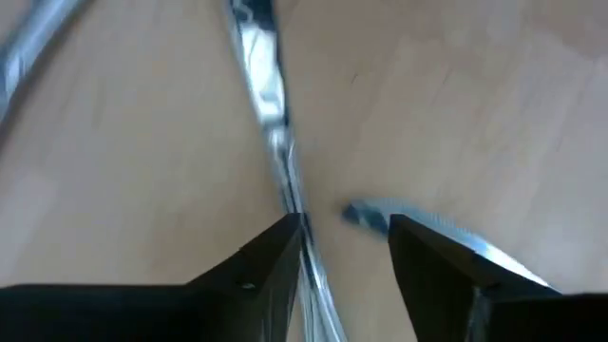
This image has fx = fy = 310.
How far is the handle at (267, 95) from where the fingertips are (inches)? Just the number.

2.4

